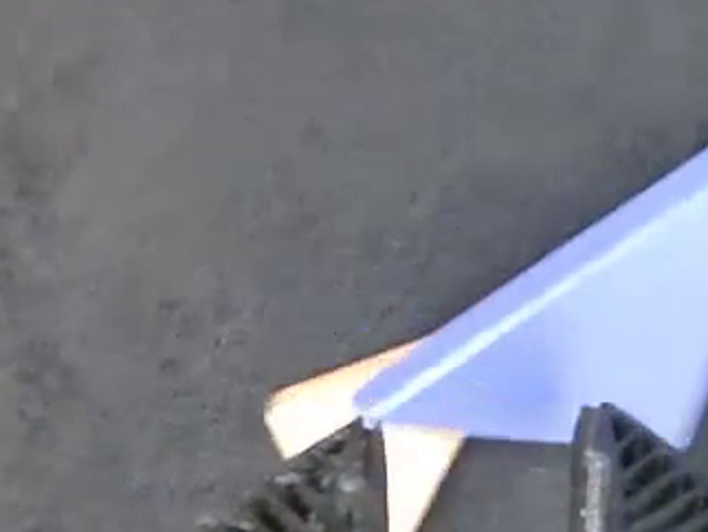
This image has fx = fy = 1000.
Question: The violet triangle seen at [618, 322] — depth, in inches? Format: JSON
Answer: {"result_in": 5}

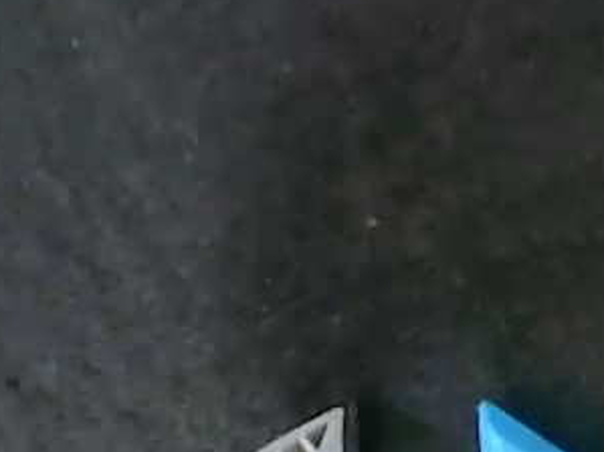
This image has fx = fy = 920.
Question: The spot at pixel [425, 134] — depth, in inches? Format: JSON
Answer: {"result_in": 4}

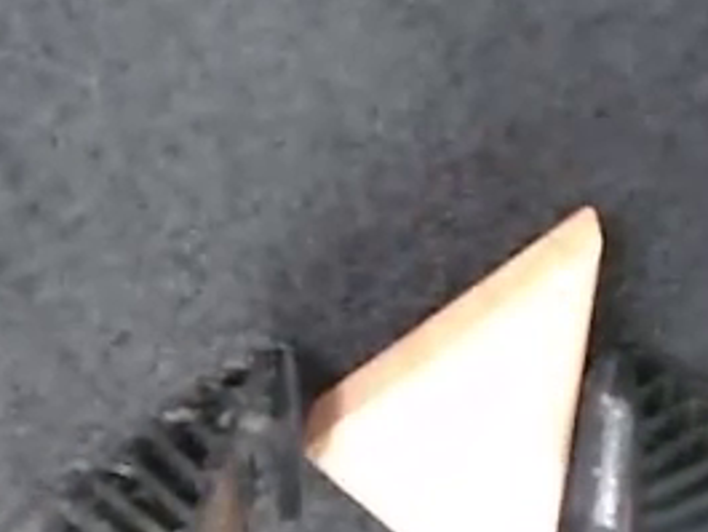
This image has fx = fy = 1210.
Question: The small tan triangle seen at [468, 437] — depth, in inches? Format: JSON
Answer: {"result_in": 4}

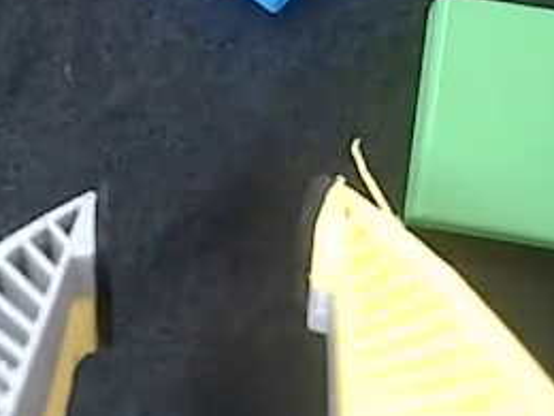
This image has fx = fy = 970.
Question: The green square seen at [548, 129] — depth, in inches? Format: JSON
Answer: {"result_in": 6}

